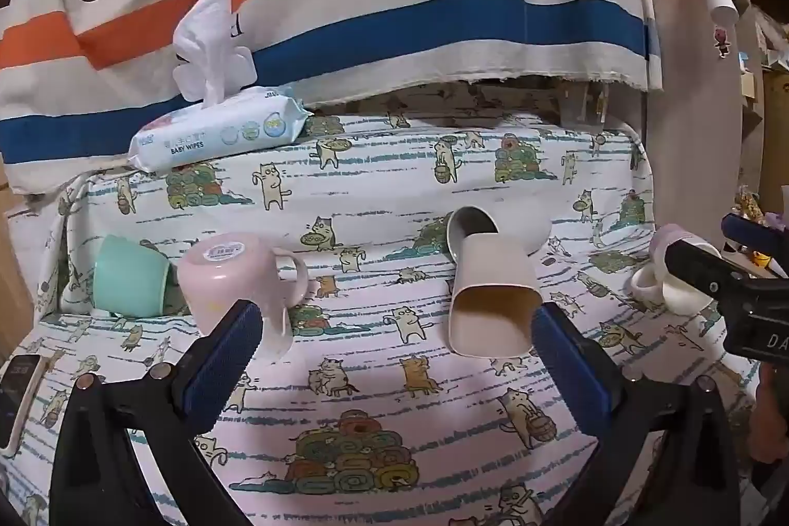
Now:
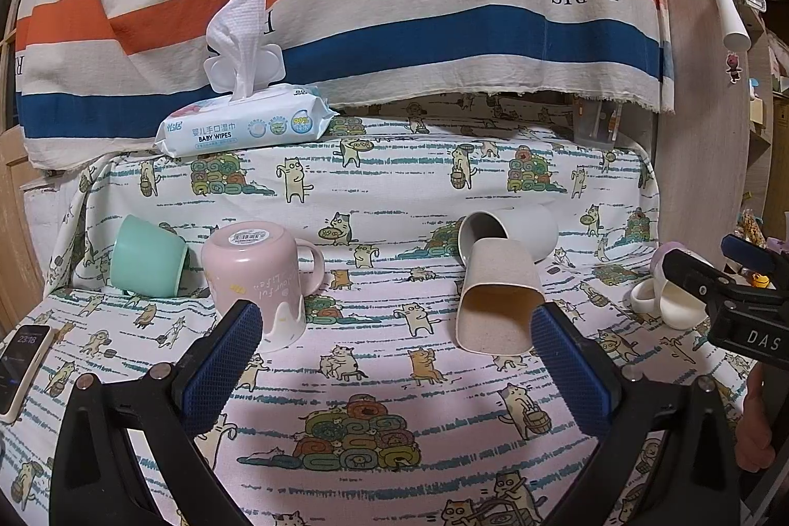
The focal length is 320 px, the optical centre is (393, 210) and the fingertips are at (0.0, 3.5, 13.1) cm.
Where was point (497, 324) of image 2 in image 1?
[493, 325]
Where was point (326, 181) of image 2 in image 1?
[304, 185]
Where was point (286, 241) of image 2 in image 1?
[263, 253]
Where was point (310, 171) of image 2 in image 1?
[287, 176]
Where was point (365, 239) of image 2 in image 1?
[349, 243]
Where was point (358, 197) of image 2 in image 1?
[339, 199]
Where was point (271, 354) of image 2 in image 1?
[258, 371]
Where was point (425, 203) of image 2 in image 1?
[410, 200]
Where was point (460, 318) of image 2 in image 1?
[453, 320]
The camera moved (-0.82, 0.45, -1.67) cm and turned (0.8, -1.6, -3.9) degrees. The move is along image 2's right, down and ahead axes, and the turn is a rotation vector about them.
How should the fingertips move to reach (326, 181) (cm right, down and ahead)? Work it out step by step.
In image 1: (304, 185)
Lens distortion: small
With the camera's turn undone = (304, 185) rotated by (-0.8, 1.6, 3.9) degrees = (315, 184)
Parallax in x = 315 − 326 = -11 px
Pixels from centre = 315 − 393 = -78 px
Depth = (focal length × move right − pixels from centre × move ahead) ÷ parallax = (320 × (-0.82) − (-78) × (-1.67)) ÷ (-11) = (-262.4 − 130.26) ÷ (-11) = -392.66 ÷ (-11) = 35.7 cm
Right of the camera ≈ -7.7 cm
Down from the camera ≈ -3.3 cm
From the fingertips = (right, down, depth) − fingertips = (-7.7, -3.3, 35.7) − (0.0, 3.5, 13.1) = (-7.7, -6.8, 22.6) cm
Would closing now pinch that exact spot? no
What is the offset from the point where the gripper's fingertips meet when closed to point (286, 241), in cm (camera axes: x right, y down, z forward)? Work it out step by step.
In image 1: (263, 253)
Lens distortion: too large to triangulate
Depth by eye ≈ 24.1 cm
Right of the camera ≈ -8.4 cm
Down from the camera ≈ 2.4 cm
From the fingertips = (right, down, depth) − fingertips = (-8.4, 2.4, 24.1) − (0.0, 3.5, 13.1) = (-8.4, -1.1, 11.0) cm
Would closing now pinch that exact spot? no
